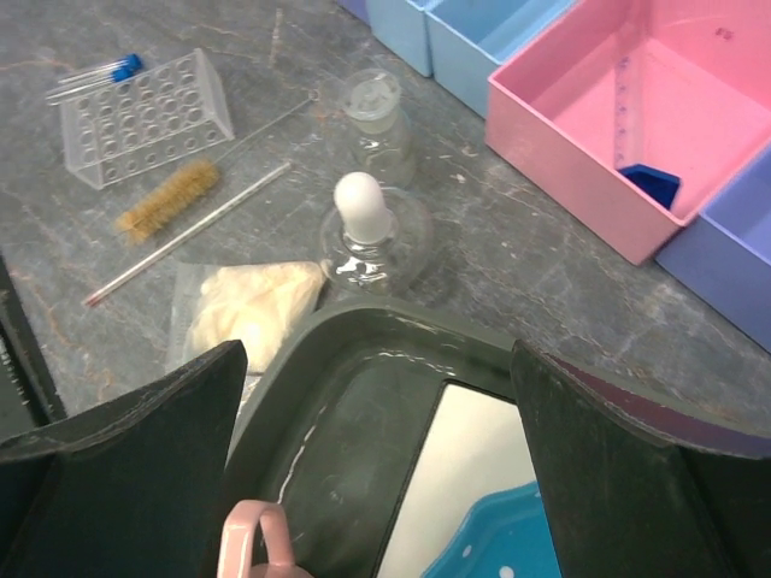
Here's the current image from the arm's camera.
What's the range from the camera to the brush at <196, 177> in cm? Answer: Depth: 38.5 centimeters.
Need the left-right offset of the pink bin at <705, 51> wrt the fingertips. In cm, please. Answer: 24.5 centimeters to the right to line up with the pink bin.
how much do we shift the wrist sideways to center the fingers on the brush at <196, 177>
In cm, please. Answer: Estimate: 14.9 centimeters to the left.
How far forward, along the gripper's axis, is the pink bin from the tips of the jaws in cm? Answer: Something like 28.0 centimeters.
